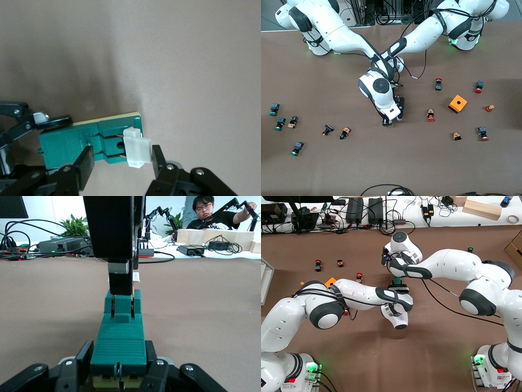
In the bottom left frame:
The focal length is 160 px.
Prompt: What is the direct line distance between the surface at x=37, y=294 and the load switch located at x=118, y=343? Report lengths in cm. Leave out the unit.
Response: 24.5

Prompt: What is the direct line distance between the surface at x=211, y=362 and the surface at x=244, y=269? Report lengths in cm. Leave out the unit.
Response: 41.6

Prompt: What is the direct line distance between the surface at x=97, y=218 and the surface at x=32, y=260? Report lengths in cm. Leave out the unit.
Response: 58.6

Prompt: What is the direct line distance between the surface at x=88, y=320 and the surface at x=180, y=314? Report lengths in cm. Leave out the unit.
Response: 13.4

Prompt: The load switch located at x=118, y=343 and the surface at x=180, y=314: which is further from the camera?
Response: surface at x=180, y=314

Prompt: What's the distance from my viewpoint to the surface at x=97, y=218? Report lengths in cm. Leave out the unit.
Response: 10.6

